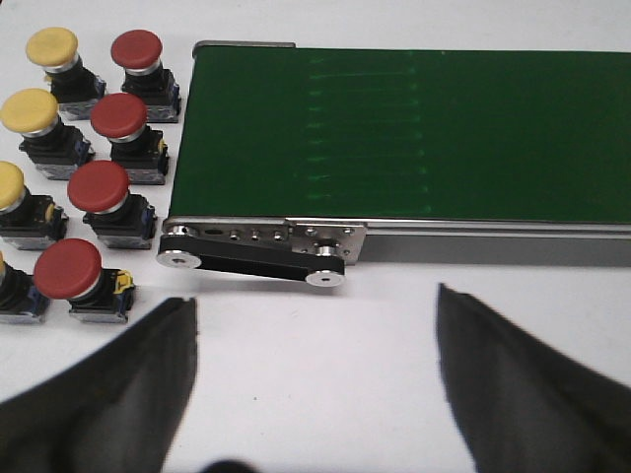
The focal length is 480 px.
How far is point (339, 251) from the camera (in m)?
0.336
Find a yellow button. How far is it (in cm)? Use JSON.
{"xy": [51, 48], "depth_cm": 36.6}
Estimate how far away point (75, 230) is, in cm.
38.3
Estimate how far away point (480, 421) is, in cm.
9.8
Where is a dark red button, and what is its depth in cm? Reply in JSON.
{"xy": [66, 270], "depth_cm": 28.9}
